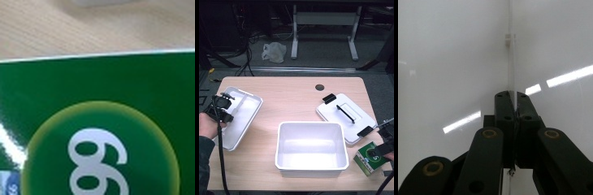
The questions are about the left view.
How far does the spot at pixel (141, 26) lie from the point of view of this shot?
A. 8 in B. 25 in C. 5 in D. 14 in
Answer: A.
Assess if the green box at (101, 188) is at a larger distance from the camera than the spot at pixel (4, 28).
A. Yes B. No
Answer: B.
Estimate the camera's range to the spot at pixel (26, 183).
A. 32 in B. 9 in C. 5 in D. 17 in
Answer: C.
